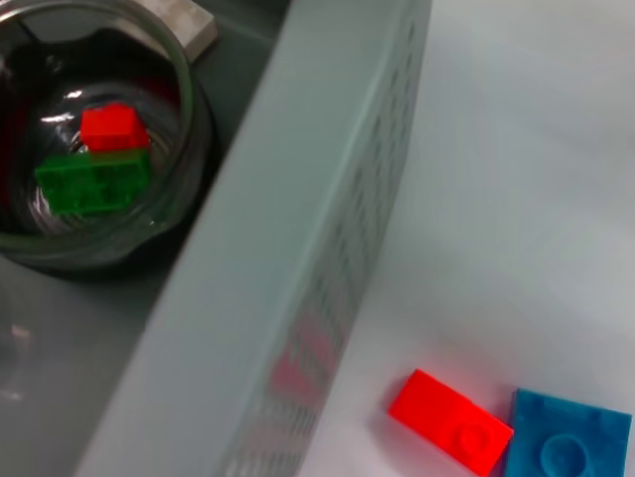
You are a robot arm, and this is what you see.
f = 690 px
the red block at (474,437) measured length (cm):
3.2
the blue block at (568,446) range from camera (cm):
19.4
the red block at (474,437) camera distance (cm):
18.8
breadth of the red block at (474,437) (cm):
1.5
